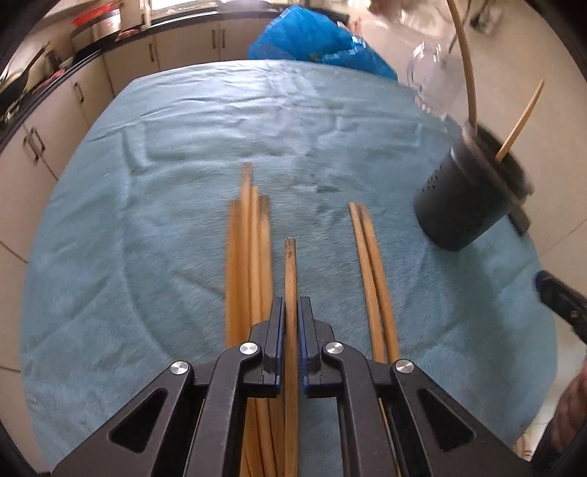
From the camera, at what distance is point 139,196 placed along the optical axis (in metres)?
0.16

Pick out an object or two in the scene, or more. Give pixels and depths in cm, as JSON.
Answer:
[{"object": "cloth", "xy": [147, 257], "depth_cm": 13.7}, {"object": "black holder", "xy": [466, 206], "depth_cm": 13.3}]

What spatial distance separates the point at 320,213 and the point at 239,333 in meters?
0.11

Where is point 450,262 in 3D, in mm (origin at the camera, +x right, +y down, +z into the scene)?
(149, 16, 171)

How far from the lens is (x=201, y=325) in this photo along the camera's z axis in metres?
0.12

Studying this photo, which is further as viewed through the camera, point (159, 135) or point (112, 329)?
point (159, 135)

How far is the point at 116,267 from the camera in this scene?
12.9 cm

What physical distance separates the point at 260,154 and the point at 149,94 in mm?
263

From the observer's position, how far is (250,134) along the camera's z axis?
0.21 m

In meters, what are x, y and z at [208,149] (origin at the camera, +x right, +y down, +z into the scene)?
(-0.080, -0.093, 0.194)

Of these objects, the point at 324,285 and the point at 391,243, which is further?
the point at 391,243

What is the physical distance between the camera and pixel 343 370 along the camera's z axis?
67mm

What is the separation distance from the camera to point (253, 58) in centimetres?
43.7

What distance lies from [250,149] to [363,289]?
0.16m

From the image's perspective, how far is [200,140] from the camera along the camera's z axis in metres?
0.20

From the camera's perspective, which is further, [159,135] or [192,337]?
[159,135]

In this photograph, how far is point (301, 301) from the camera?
4.46 inches

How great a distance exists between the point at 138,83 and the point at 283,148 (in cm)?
37.1
